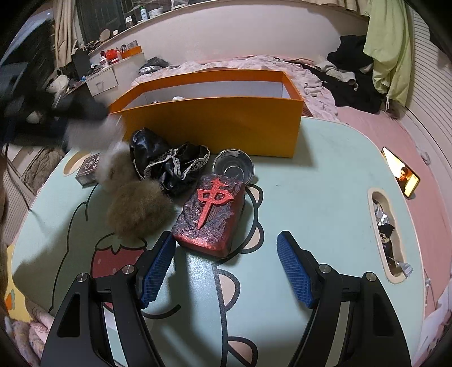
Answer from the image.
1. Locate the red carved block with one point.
210,214
